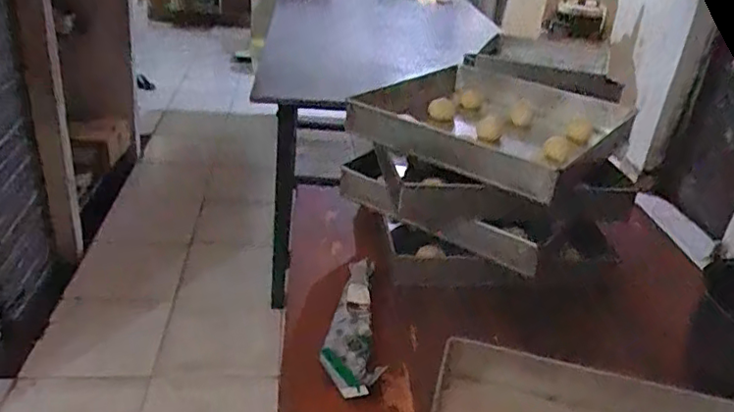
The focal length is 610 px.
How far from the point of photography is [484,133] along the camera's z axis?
1.149 metres

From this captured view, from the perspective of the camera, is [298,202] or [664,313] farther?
[298,202]

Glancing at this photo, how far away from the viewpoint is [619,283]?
1.105 m

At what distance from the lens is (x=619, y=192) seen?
1.007 metres

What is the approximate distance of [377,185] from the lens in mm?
1181

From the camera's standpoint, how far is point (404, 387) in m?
0.834

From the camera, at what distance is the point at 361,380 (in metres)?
0.817

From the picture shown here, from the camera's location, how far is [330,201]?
1245mm

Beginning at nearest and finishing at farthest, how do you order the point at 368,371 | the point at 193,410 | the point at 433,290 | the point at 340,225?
the point at 368,371 → the point at 433,290 → the point at 340,225 → the point at 193,410

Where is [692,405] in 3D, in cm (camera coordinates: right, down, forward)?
(42.2, 25.9, 79.0)

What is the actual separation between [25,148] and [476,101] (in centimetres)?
153.5

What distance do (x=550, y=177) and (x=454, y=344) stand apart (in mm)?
292

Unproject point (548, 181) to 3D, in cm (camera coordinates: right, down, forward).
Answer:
(27.6, -3.7, 92.8)

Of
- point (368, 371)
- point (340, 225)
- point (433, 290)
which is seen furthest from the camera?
point (340, 225)

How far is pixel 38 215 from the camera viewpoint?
2.193 metres

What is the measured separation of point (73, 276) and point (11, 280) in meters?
0.229

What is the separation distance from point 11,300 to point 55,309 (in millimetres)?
144

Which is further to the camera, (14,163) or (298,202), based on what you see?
(14,163)

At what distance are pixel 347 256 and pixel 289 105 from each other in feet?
3.024

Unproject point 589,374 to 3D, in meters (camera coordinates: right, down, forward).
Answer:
(0.295, 0.223, 0.807)

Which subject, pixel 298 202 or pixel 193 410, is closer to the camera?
pixel 298 202

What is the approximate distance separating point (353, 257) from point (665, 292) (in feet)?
1.859

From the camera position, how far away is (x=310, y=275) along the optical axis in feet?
3.844
